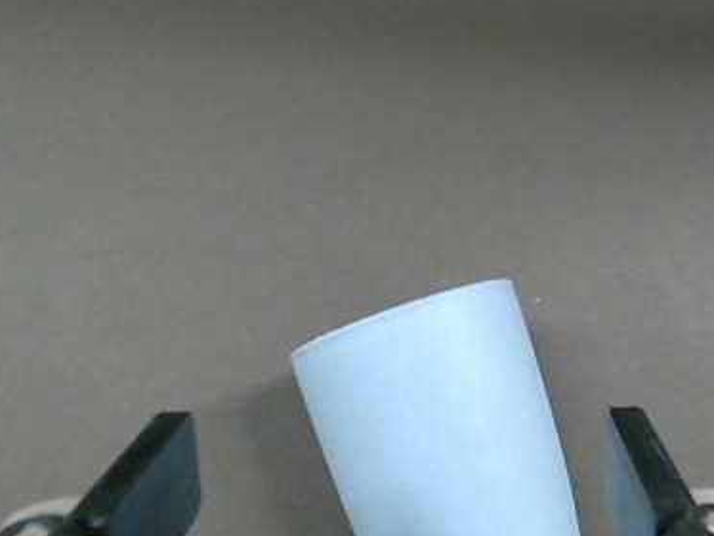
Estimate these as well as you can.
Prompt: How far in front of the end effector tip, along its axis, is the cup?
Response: about 4.0 centimeters

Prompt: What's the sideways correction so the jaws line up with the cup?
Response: 0.9 centimeters right

